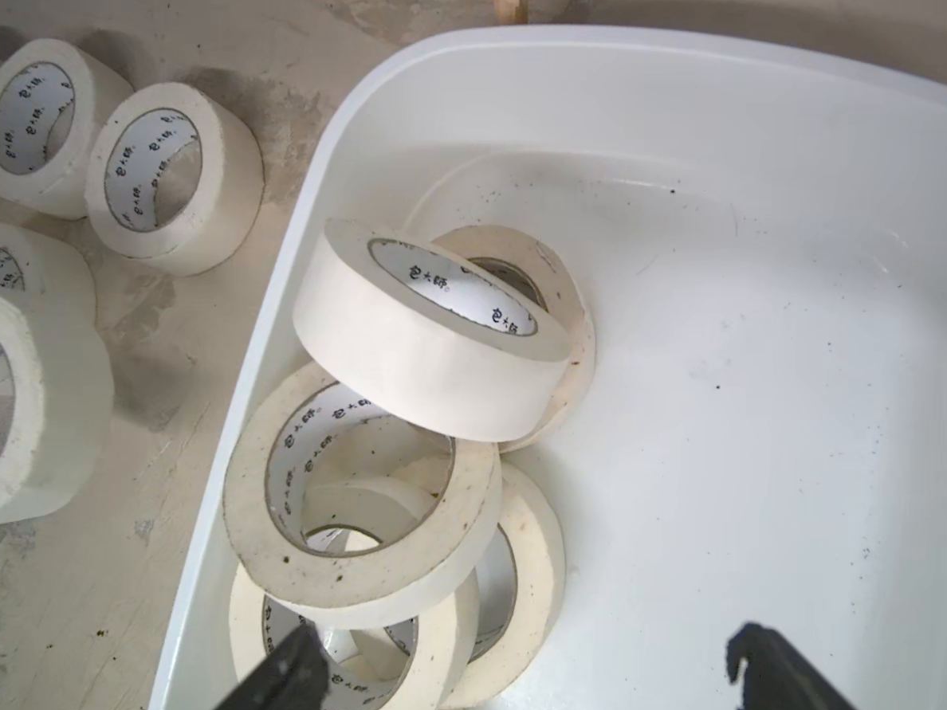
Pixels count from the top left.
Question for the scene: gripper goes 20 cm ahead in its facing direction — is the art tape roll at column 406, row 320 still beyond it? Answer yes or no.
no
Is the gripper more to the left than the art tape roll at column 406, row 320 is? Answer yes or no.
no
